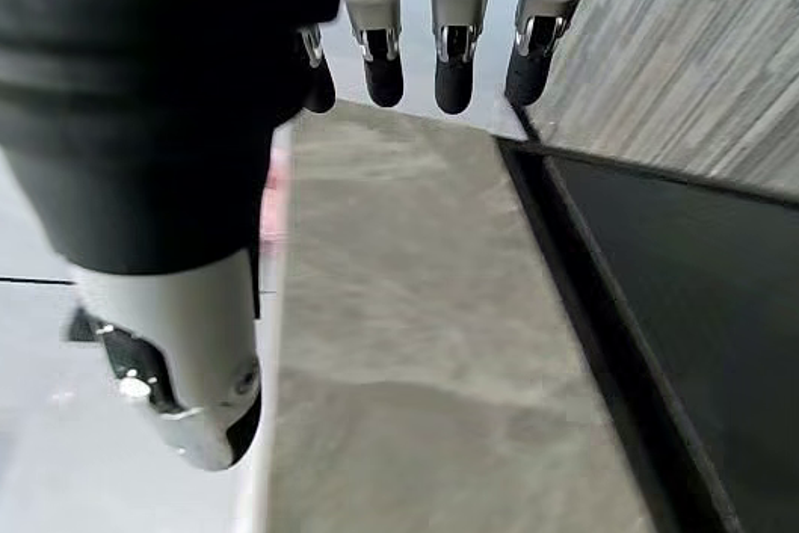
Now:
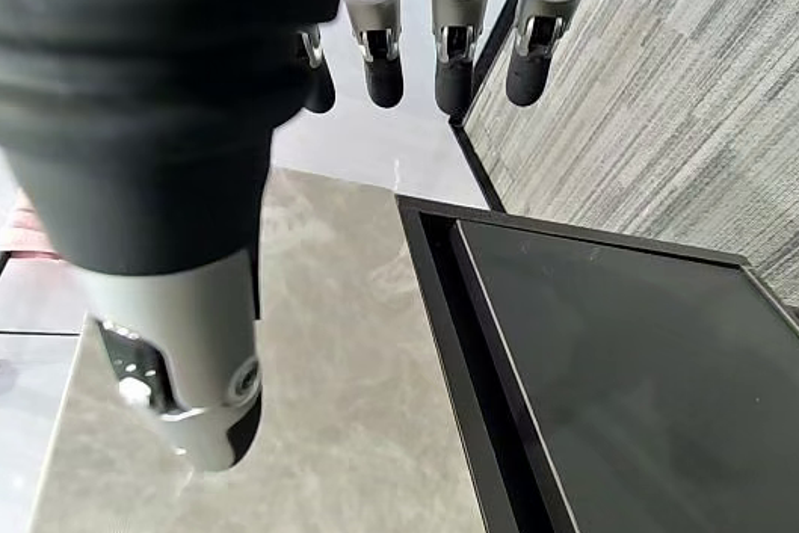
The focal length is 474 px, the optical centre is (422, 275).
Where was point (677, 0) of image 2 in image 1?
out of view
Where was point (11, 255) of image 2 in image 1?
hidden
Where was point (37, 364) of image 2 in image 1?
hidden
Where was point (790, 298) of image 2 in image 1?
out of view
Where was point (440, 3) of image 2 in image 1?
on the gripper
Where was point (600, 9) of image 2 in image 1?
out of view
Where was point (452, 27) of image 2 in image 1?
on the gripper
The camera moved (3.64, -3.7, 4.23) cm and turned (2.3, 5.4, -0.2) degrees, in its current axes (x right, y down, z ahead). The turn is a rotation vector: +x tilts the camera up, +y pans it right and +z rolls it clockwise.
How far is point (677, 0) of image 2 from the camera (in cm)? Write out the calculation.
In image 1: out of view, so can't triangulate
Estimated depth ≈ 85.7 cm
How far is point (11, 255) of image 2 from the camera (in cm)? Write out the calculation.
In image 1: hidden, so can't triangulate
Estimated depth ≈ 72.7 cm
